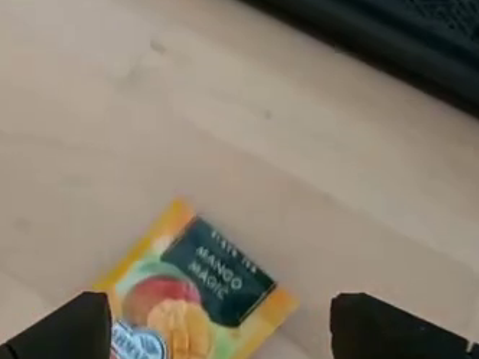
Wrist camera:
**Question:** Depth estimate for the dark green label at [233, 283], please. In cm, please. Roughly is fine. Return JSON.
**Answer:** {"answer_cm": 19}

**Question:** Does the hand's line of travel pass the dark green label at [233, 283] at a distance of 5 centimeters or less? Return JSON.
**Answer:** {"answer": true}

